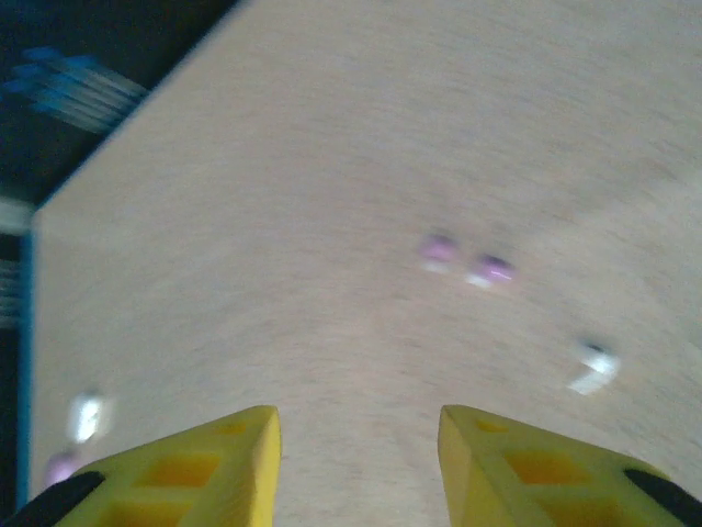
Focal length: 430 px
Question: Figure out whether pixel (648, 371) or pixel (474, 426) is nearer the camera.
Answer: pixel (474, 426)

Question: I'd like the distance from the camera to pixel (557, 73). I need it in centimetres. Just the number.
Answer: 29

Question: From this vantage point, how far off is pixel (557, 426) (centimetres)? Just the number.
Answer: 26

Question: What's the distance from my viewpoint to pixel (501, 115) (centimetres)? Just the number.
Answer: 31

Question: Let me know the depth of pixel (261, 403). I need it in centimetres. Just the number.
Answer: 40

Question: What distance is pixel (312, 131) from the camera at (centimetres)? Just the number.
Answer: 42

